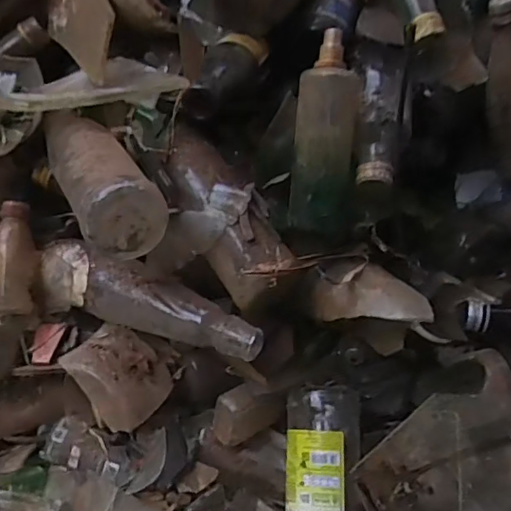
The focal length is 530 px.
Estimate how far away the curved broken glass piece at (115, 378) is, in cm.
47.2
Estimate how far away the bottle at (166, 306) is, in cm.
46.8
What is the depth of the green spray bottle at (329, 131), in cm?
40.6
